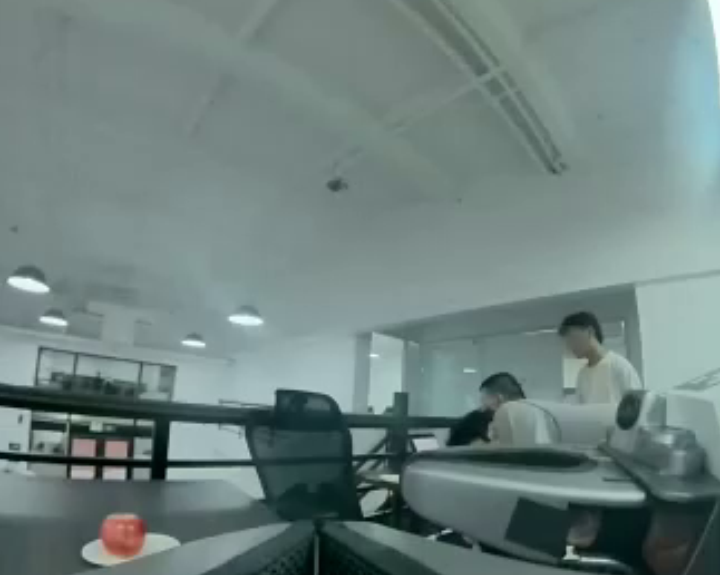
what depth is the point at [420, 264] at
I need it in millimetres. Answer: 4285 mm.
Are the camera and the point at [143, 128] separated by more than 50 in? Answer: yes
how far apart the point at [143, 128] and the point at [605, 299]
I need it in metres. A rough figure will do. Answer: They're about 5.15 m apart.
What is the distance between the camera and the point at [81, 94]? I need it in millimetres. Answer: It's about 2418 mm away.
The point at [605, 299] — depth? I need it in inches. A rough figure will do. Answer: Looks like 133 in.
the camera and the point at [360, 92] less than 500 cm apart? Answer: yes
